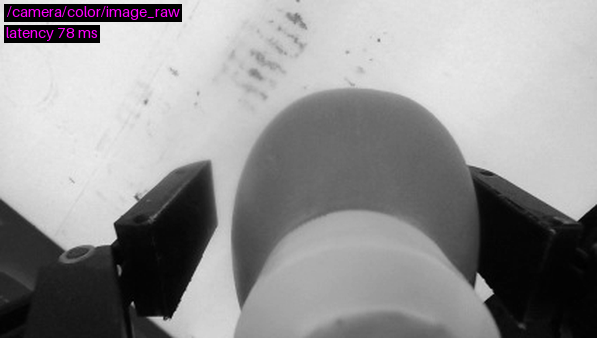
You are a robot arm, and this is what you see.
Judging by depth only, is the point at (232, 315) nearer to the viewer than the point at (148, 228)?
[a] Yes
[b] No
b
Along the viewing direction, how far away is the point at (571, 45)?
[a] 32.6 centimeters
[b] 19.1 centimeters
b
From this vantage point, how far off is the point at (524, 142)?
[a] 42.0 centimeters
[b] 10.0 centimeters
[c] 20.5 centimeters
c
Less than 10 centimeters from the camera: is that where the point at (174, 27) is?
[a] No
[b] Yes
a
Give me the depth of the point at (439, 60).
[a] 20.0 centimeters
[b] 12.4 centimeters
a
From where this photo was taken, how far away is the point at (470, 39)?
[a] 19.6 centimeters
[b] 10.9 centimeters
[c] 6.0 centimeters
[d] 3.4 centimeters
a
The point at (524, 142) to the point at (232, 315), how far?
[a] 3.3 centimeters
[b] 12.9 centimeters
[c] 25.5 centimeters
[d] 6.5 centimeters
c
